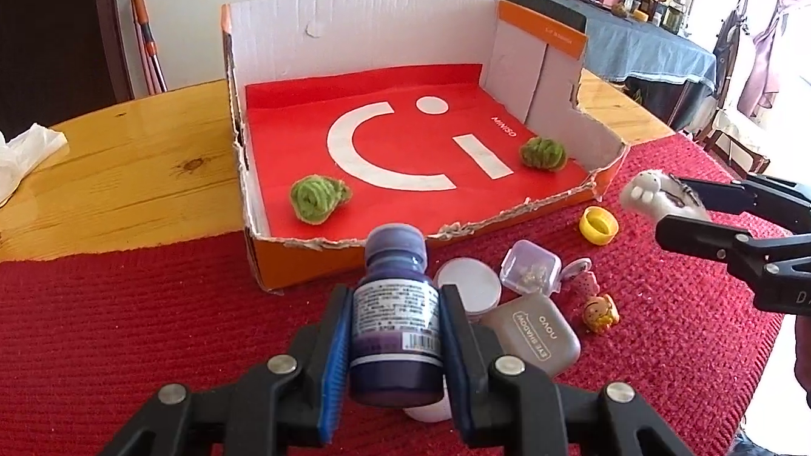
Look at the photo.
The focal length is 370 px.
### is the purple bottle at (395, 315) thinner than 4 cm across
Yes

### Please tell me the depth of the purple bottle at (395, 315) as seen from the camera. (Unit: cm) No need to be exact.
10 cm

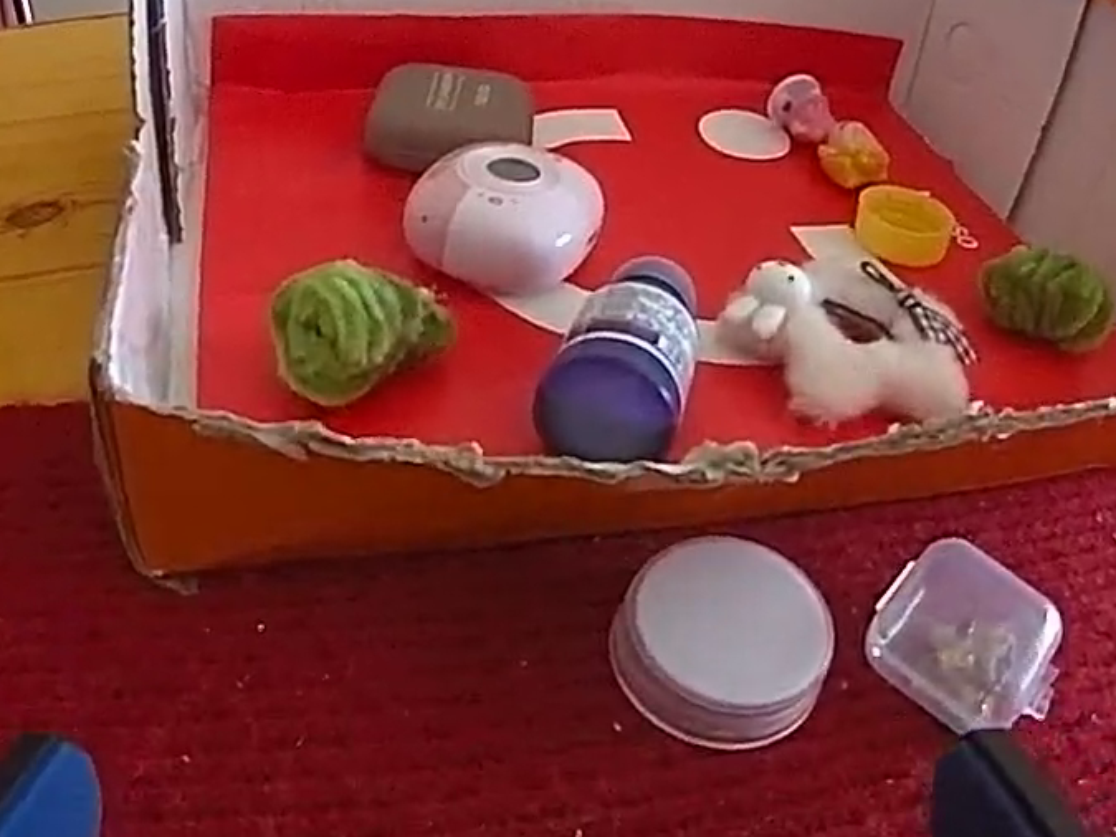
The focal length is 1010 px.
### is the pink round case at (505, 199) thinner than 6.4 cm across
Yes

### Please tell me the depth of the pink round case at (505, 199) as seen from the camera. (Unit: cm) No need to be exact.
23 cm

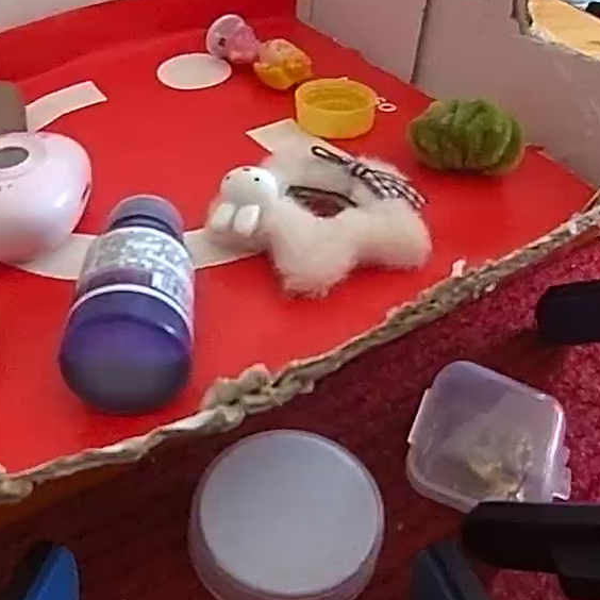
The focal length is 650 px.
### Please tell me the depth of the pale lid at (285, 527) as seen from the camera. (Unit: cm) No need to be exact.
12 cm

